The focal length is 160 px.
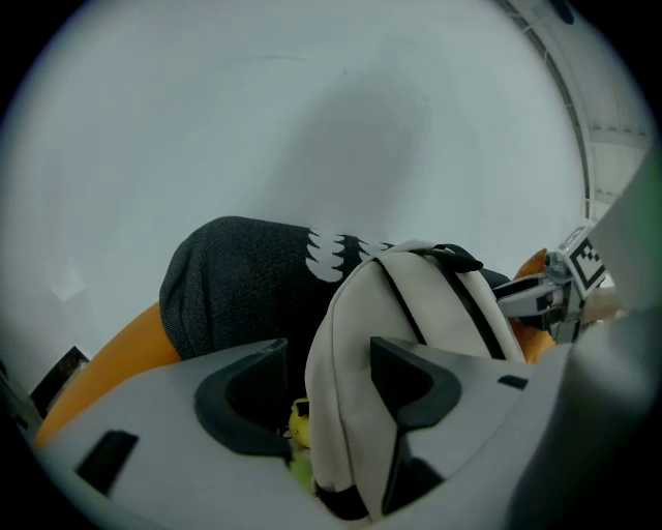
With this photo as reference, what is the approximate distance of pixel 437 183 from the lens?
237mm

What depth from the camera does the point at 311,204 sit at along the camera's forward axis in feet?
0.705

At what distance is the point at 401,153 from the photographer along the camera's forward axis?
21.2cm

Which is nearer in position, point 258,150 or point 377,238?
point 258,150

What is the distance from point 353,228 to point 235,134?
22.8 cm

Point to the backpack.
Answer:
(434, 299)

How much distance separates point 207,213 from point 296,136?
17.1cm

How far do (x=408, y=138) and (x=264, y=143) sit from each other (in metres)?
0.228

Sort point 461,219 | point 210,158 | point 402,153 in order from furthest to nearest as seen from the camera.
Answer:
1. point 461,219
2. point 402,153
3. point 210,158

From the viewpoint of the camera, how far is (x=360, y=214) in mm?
233

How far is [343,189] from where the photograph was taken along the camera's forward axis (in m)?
0.216

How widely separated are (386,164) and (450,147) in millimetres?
162

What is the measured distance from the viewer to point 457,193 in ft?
0.815

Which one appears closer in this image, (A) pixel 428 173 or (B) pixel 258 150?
(B) pixel 258 150

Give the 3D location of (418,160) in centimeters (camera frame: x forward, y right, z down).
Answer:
(21.9, 14.9, -17.9)

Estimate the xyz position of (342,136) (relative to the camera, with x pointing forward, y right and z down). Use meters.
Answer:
(0.191, 0.017, -0.190)

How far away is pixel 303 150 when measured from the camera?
19.0cm

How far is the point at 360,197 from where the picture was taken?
0.734 ft
